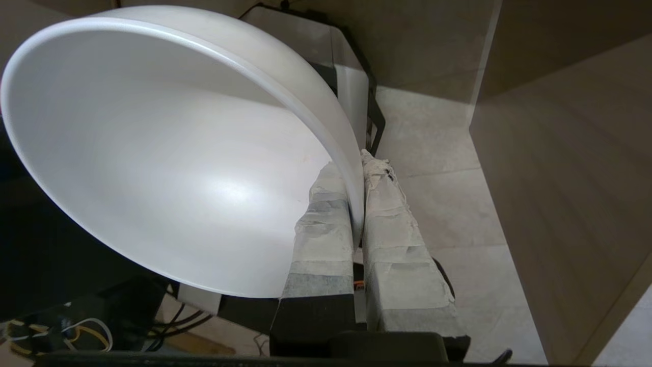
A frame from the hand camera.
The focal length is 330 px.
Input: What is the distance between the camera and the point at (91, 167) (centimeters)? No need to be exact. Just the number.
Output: 16
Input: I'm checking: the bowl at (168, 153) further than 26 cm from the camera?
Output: No.
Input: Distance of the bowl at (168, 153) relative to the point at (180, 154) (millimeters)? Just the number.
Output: 6
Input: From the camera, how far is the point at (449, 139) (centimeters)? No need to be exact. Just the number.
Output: 104
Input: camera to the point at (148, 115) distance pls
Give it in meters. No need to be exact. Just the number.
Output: 0.16
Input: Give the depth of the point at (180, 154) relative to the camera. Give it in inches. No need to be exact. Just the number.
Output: 7
